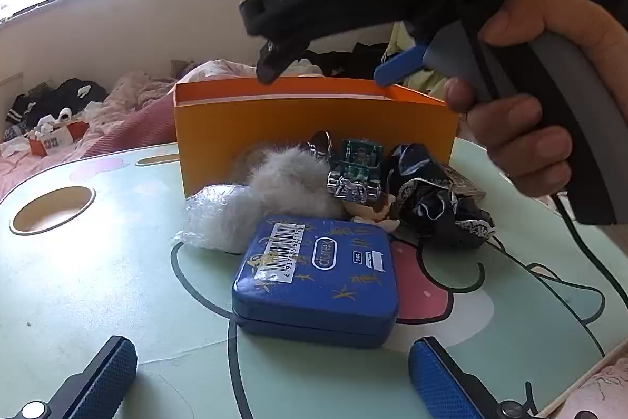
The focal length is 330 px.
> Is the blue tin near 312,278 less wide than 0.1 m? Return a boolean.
true
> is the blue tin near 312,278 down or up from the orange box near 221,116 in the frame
down
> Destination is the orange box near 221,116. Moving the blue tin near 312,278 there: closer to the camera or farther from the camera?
farther
